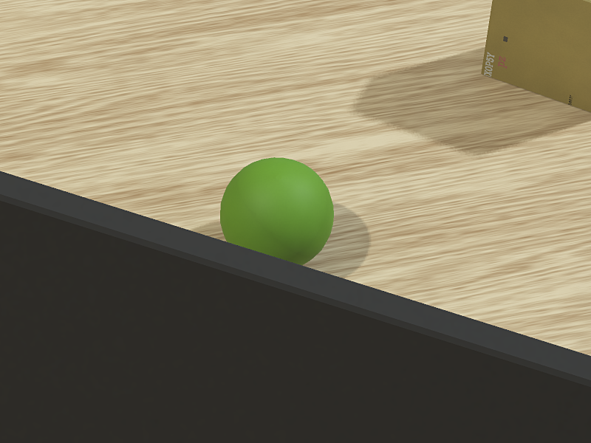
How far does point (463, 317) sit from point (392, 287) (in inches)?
24.29

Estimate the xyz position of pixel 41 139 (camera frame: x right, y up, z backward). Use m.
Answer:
(-0.134, 0.043, -1.148)

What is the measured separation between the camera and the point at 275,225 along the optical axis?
1058 millimetres

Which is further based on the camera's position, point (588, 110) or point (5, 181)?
point (588, 110)

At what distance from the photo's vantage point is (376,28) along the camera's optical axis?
3.965 feet

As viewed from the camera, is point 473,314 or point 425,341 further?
point 473,314

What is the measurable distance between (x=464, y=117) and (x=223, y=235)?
0.153 meters

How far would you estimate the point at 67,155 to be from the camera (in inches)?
44.96

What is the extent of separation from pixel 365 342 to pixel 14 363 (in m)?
0.105

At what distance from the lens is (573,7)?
1124 millimetres

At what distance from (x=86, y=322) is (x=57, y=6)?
2.325 feet

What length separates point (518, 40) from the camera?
115.8cm

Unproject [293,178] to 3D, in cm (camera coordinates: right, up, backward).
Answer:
(-0.1, 2.1, -106.5)

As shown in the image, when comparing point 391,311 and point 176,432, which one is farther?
point 176,432

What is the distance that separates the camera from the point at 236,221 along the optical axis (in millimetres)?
1066

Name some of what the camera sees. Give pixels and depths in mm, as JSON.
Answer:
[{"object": "ball", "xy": [278, 210], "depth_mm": 1058}]

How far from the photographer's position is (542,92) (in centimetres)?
117.9

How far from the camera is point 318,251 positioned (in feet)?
3.541
